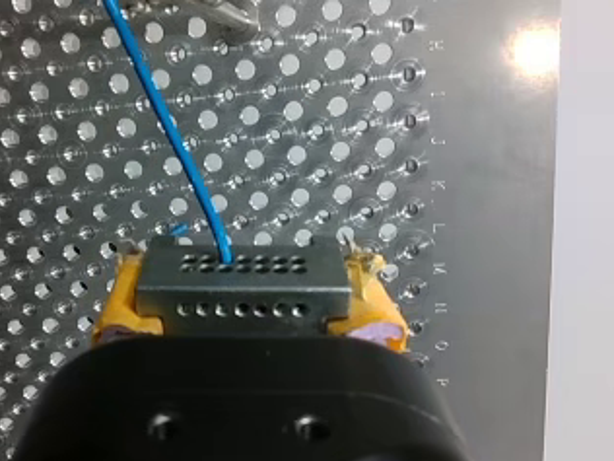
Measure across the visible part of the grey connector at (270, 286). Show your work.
Real span ≈ 4.4 cm
Edge pixels: (138, 285), (350, 287)
Span in the image = √((350 − 138)² + (287 − 285)²) = 212 px
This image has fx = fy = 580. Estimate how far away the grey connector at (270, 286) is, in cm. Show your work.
Distance = focal length × real span ÷ span in the image = 580 × 4.4 ÷ 212 = 12.0 cm
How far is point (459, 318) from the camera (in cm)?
28.8
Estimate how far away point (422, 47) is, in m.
0.255
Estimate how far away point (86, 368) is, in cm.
8.3
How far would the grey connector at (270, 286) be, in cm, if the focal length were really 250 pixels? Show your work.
Distance = focal length × real span ÷ span in the image = 250 × 4.4 ÷ 212 = 5.2 cm
